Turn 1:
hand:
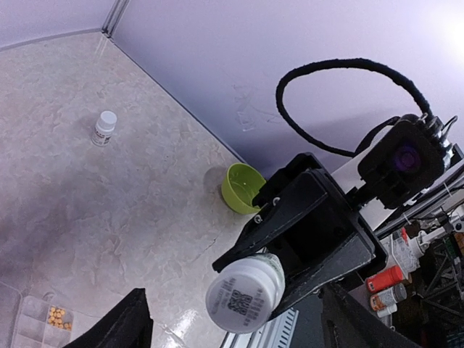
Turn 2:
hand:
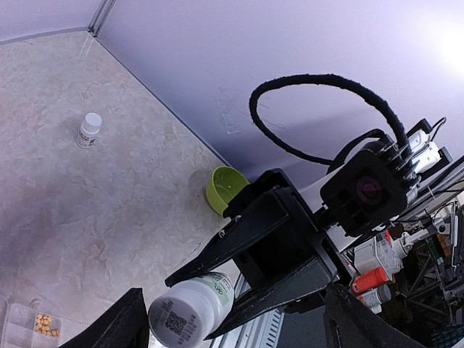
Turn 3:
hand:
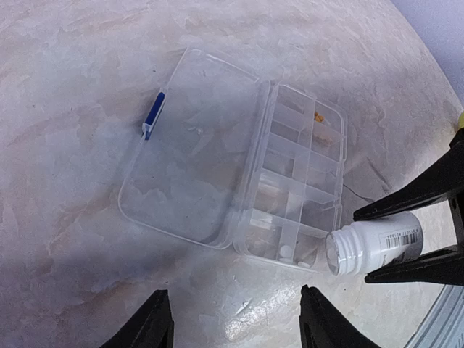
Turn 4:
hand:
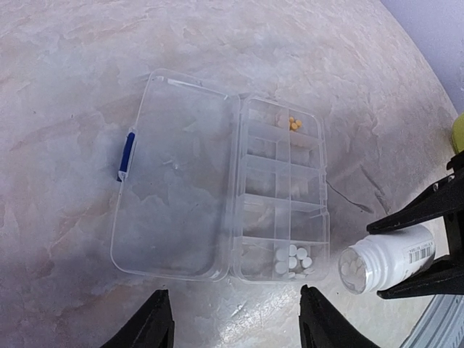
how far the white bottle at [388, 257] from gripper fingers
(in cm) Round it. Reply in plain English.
My estimate: 8cm.
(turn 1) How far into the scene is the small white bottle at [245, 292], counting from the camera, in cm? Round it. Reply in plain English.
Roughly 8cm from the viewpoint.
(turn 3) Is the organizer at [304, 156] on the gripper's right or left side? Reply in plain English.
Easy: right.
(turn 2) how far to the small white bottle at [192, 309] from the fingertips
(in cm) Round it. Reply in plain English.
approx 2cm
